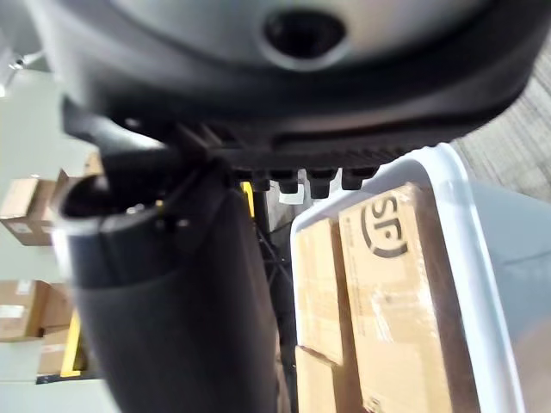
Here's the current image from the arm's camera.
**Depth to the spot at x=224, y=228, please. [centimetres]**
About 6.2 cm.

**Estimate the distance between the camera and the spot at x=435, y=355. [centimetres]**
About 23.4 cm.

**What depth would a depth sensor at the camera report for the spot at x=243, y=194 (centimetres)?**
About 7.4 cm.

